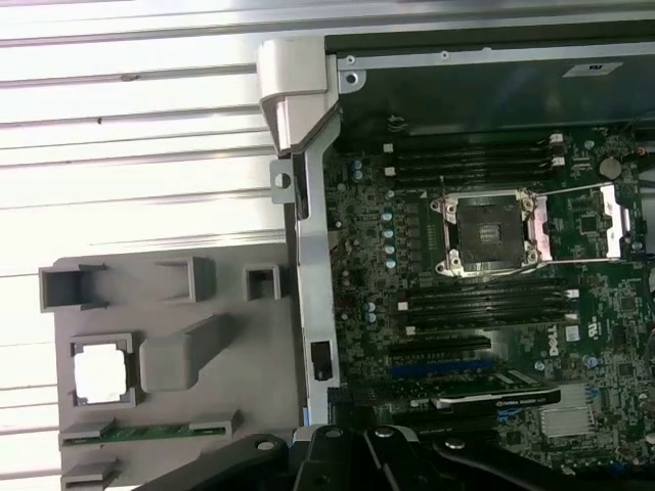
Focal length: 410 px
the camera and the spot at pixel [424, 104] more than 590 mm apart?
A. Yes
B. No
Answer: B. No
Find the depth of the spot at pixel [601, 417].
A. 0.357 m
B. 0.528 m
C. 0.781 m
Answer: A. 0.357 m
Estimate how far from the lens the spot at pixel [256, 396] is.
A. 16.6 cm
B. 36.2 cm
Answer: B. 36.2 cm
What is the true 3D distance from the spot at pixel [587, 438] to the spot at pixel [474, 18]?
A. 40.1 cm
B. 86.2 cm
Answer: A. 40.1 cm
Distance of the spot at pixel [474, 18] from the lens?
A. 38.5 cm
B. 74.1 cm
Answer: A. 38.5 cm
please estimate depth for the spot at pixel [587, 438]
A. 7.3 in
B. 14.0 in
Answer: B. 14.0 in
